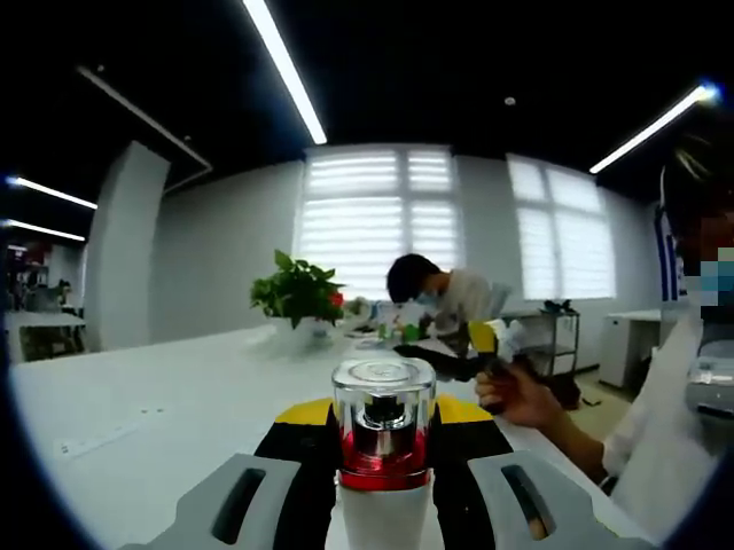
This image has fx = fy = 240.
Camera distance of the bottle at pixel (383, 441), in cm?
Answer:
Depth: 7.5 cm.
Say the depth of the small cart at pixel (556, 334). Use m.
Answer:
Depth: 2.116 m.
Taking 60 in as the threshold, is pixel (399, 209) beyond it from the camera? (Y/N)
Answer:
Y.
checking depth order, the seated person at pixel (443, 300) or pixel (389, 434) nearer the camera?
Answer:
Going with pixel (389, 434).
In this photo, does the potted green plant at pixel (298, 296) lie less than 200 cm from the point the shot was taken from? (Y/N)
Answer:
Y.
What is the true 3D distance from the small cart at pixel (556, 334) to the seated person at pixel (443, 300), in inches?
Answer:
I'd say 77.4 in.
